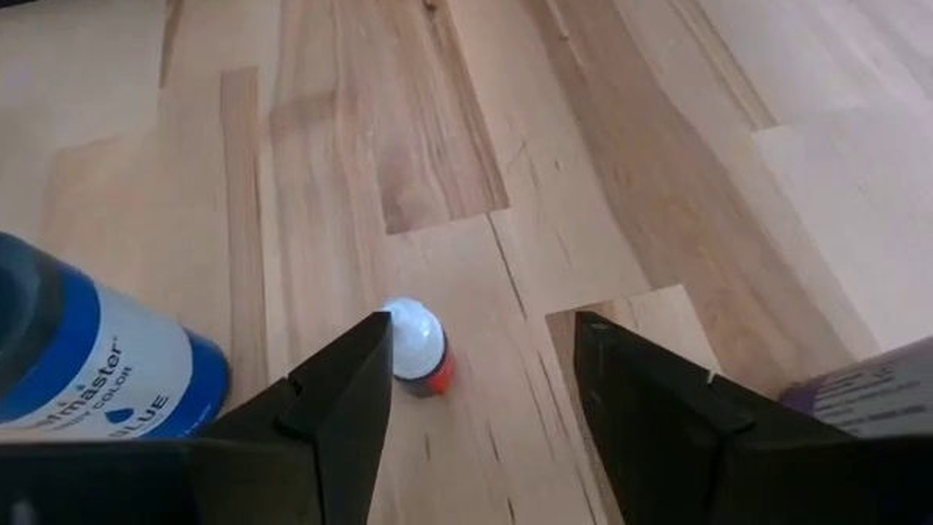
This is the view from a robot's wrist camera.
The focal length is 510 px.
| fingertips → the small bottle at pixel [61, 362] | 8.5 cm. |
